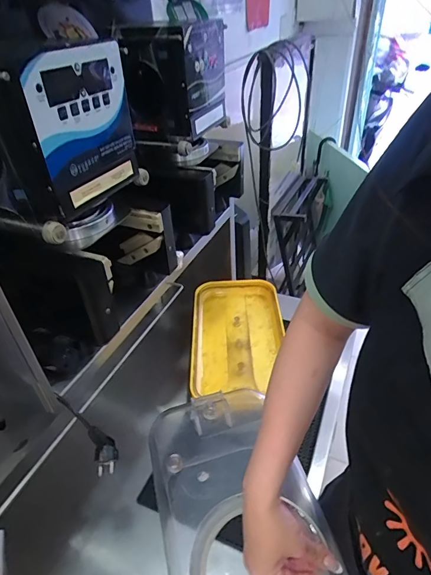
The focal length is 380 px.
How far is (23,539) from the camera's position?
2.551 ft

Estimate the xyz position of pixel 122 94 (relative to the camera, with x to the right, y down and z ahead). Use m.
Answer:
(-0.137, -0.284, 0.554)

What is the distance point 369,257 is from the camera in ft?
1.036

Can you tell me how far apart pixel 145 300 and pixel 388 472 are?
56.6 centimetres

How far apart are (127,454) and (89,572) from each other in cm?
22.2

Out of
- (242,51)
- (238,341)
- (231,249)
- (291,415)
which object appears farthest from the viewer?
(242,51)

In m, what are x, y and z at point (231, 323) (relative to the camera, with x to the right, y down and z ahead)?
(0.047, 0.105, 1.090)

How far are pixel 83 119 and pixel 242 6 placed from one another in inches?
62.34

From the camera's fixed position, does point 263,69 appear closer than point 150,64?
No

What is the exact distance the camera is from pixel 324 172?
205.9cm

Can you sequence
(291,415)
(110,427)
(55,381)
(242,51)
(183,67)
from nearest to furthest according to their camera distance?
1. (291,415)
2. (55,381)
3. (183,67)
4. (110,427)
5. (242,51)

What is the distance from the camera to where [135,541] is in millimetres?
698

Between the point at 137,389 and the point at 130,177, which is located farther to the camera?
the point at 137,389

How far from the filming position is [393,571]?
0.262 meters

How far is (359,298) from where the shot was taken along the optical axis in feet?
1.119

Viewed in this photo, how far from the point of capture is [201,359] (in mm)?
948

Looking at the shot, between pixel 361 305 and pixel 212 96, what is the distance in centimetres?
64.4

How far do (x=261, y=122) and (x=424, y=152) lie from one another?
4.068ft

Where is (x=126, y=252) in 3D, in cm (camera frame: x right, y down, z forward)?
(-17.1, -6.7, 71.9)

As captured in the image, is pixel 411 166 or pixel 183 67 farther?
pixel 183 67

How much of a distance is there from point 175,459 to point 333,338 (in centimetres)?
28.6

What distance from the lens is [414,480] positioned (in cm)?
22.0

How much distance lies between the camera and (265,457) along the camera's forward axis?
0.402 meters
